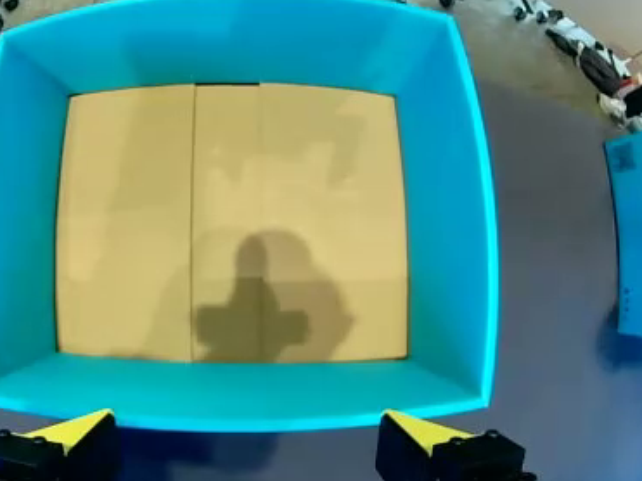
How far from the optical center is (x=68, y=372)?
9.16 inches

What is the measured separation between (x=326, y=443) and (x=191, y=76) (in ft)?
1.296

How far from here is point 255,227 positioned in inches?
13.27

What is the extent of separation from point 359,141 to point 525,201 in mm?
228

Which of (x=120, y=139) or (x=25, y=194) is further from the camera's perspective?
(x=120, y=139)

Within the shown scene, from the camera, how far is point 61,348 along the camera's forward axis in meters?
0.285

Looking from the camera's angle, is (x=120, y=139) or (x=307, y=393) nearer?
(x=307, y=393)

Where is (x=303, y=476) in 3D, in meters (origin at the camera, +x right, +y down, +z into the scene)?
(-0.008, 0.245, 0.326)

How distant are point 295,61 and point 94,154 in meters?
0.217

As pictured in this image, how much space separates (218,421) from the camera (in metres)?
0.188

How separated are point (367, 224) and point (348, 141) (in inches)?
3.38

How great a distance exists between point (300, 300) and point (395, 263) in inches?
4.03

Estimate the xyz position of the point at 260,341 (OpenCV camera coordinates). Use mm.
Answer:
(-55, 94, 327)

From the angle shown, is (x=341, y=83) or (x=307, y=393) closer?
(x=307, y=393)

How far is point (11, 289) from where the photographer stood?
214 mm

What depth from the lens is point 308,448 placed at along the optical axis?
330mm

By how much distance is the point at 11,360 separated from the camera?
0.201 metres

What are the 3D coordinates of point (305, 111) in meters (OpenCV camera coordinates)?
(-0.012, -0.131, 0.356)

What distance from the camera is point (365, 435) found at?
1.125 ft

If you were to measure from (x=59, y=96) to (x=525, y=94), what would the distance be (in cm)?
57.9

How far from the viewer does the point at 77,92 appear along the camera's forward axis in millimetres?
306
